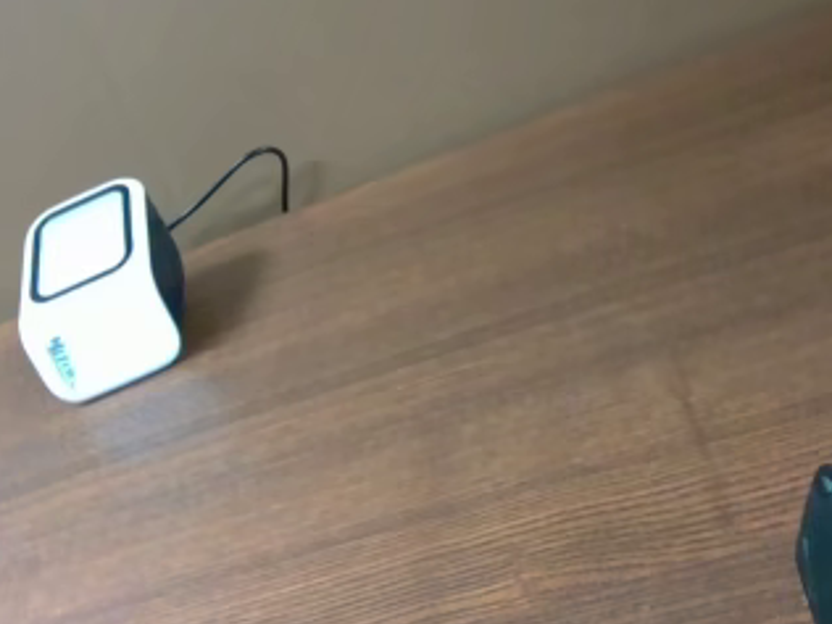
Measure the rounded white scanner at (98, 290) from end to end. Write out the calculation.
Real size: about 10.1 cm
Opposite edges: (20, 325), (177, 257)
Size in pixels = sqrt((177 - 20)^2 + (325 - 257)^2) = 171 px
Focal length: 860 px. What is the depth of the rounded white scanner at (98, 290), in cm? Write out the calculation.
Depth = focal length * real size / size in pixels = 860 * 10.1 / 171 = 50.8 cm
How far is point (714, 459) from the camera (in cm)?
30.8
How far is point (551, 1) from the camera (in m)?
0.604
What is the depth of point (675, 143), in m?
0.514
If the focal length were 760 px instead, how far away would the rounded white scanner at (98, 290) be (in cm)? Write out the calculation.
Depth = focal length * real size / size in pixels = 760 * 10.1 / 171 = 44.9 cm
